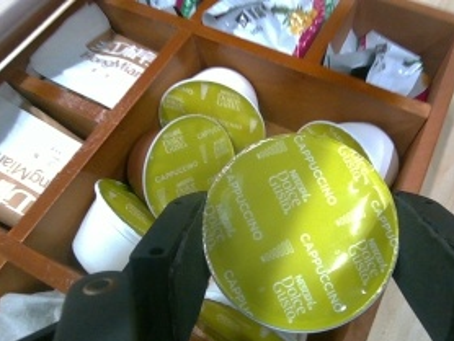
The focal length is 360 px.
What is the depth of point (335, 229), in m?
0.083
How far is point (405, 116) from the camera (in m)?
0.157
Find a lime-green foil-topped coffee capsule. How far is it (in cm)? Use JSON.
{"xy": [301, 222], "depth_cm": 8.4}
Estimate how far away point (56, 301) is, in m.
0.134
